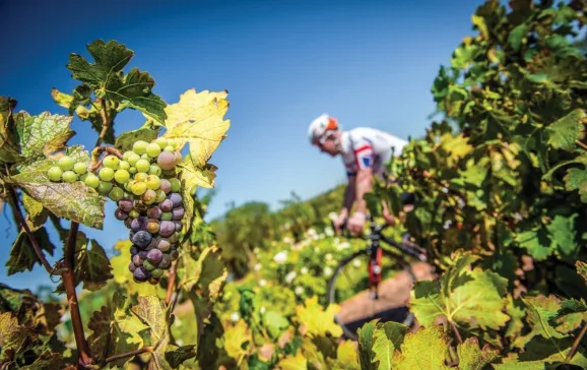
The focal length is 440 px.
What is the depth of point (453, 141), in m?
1.482
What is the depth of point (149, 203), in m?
0.774
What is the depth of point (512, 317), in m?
1.115
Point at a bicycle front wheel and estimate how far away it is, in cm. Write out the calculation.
Position in the image: (362, 297)
Edges: (329, 303), (413, 276)
Size in the image = sqrt((413 - 329)^2 + (303 - 276)^2) = 88 px
Real size: about 71.1 cm
Depth = focal length * real size / size in the image = 440 * 71.1 / 88 = 355.5 cm
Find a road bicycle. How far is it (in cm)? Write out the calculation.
Position in the image: (375, 273)
Edges: (342, 330), (406, 234)
Size in the image = sqrt((406 - 342)^2 + (330 - 234)^2) = 115 px
Real size: about 81.5 cm
Depth = focal length * real size / size in the image = 440 * 81.5 / 115 = 311.8 cm
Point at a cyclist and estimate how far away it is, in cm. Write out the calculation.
Position in the image: (356, 164)
Edges: (335, 118), (362, 229)
Size in the image = sqrt((362 - 335)^2 + (229 - 118)^2) = 114 px
Real size: about 75.0 cm
Depth = focal length * real size / size in the image = 440 * 75.0 / 114 = 289.5 cm
